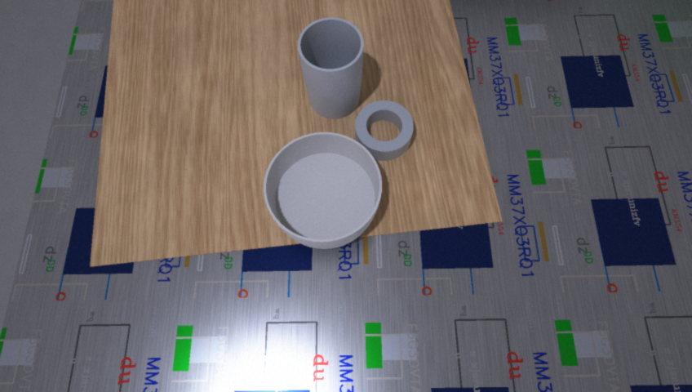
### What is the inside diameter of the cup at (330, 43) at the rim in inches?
1.9

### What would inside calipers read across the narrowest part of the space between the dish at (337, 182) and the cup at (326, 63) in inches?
1.2

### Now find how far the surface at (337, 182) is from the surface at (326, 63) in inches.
4.5

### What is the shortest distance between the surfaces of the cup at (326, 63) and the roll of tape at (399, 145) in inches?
0.4

